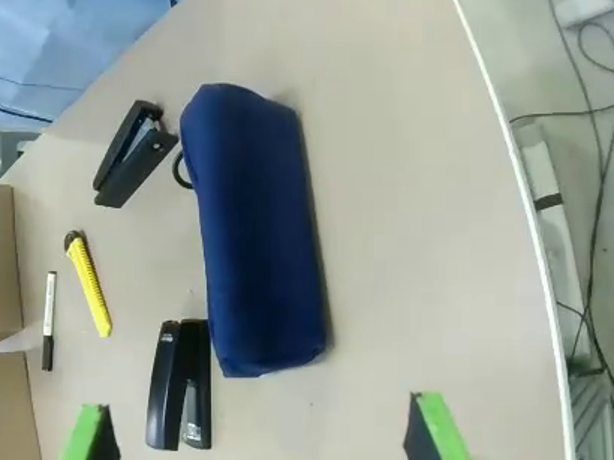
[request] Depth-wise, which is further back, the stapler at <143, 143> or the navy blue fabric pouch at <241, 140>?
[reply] the stapler
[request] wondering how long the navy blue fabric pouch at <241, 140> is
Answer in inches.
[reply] 8.0 in
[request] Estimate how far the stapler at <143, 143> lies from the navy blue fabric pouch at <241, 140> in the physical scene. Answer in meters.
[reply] 0.179 m
